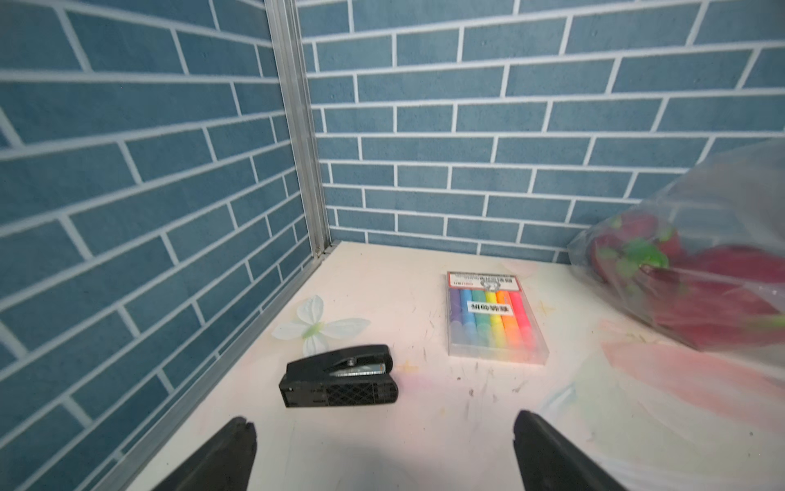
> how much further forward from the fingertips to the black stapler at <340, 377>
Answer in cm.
about 11 cm
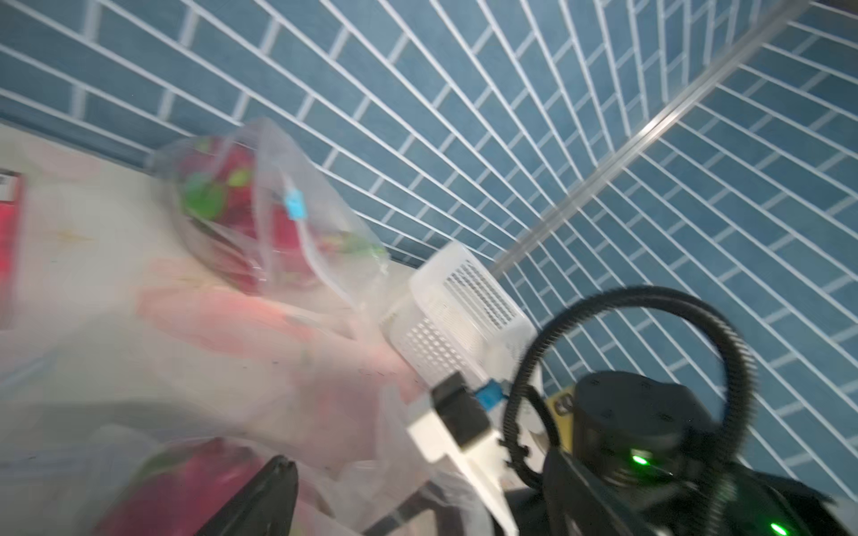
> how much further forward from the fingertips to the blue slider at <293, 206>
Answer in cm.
about 21 cm
